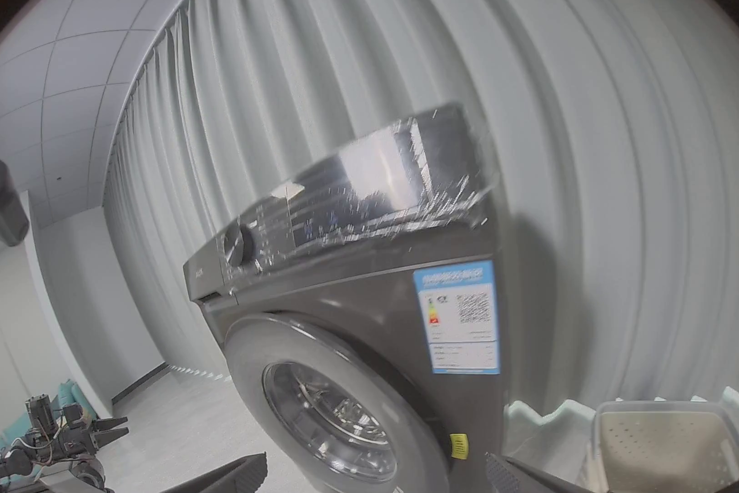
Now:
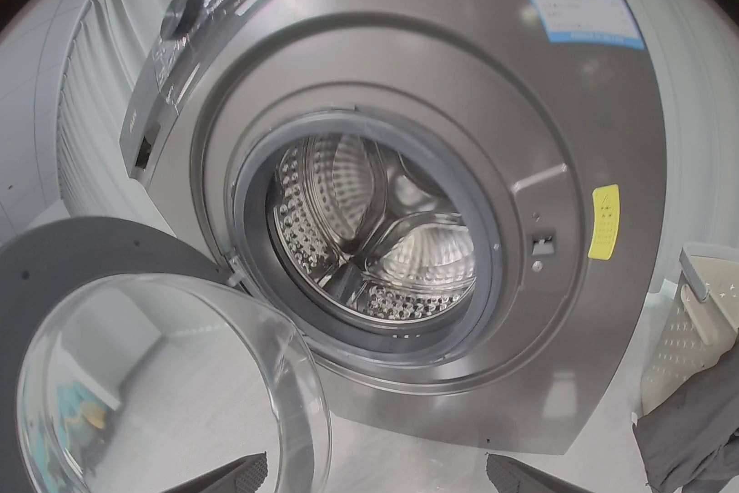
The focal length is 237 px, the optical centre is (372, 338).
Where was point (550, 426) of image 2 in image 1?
out of view
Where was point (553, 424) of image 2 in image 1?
out of view
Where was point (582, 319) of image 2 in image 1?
[459, 479]
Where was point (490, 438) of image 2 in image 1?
out of view
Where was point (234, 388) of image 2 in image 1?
[230, 442]
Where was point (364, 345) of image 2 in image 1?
[340, 454]
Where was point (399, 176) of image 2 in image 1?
hidden
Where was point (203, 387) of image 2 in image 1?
[199, 432]
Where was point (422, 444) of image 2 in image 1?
out of view
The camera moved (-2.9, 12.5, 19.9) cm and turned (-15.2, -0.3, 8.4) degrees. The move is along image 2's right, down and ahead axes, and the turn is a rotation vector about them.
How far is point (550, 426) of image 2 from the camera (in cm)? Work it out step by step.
Match in image 1: out of view, so can't triangulate
Depth by eye ≈ 31.1 cm
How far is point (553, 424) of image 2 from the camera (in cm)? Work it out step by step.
Match in image 1: out of view, so can't triangulate
Depth by eye ≈ 30.5 cm
